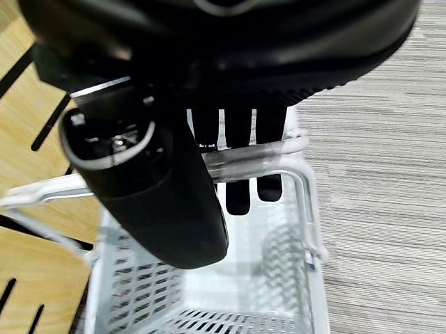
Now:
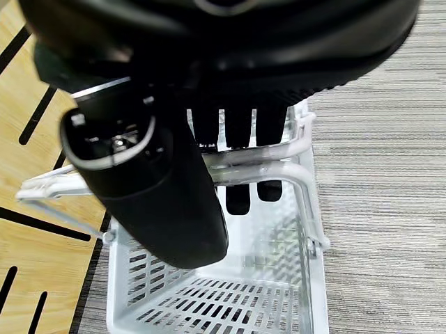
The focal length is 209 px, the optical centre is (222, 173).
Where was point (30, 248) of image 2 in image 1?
[31, 258]
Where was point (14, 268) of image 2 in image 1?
[14, 280]
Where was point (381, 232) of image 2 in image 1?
[396, 264]
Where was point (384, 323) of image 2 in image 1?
out of view
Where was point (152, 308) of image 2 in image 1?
out of view
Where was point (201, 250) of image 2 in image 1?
on the gripper
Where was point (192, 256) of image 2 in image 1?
on the gripper
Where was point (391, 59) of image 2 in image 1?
[410, 83]
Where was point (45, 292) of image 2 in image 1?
[42, 305]
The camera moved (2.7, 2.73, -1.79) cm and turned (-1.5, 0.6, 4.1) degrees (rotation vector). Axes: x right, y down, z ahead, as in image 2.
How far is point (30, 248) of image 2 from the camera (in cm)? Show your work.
In image 1: (31, 258)
Lens distortion: small
With the camera's turn undone = (31, 258) rotated by (1.5, -0.6, -4.1) degrees = (35, 266)
Shift in y = 266 - 248 = 18 px
Pixels from centre = 266 - 173 = 93 px
Depth = (focal length * move down - pixels from centre * move ahead) / shift = (209 * 2.73 - 93 * (-1.79)) / 18 = (570.57 - (-166.47)) / 18 = 737.04 / 18 = 40.9 cm
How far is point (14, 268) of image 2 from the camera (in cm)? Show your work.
In image 1: (14, 280)
Lens distortion: small
With the camera's turn undone = (14, 280) rotated by (1.5, -0.6, -4.1) degrees = (21, 289)
Shift in y = 289 - 268 = 21 px
Pixels from centre = 289 - 173 = 116 px
Depth = (focal length * move down - pixels from centre * move ahead) / shift = (209 * 2.73 - 116 * (-1.79)) / 21 = (570.57 - (-207.64)) / 21 = 778.21 / 21 = 37.1 cm
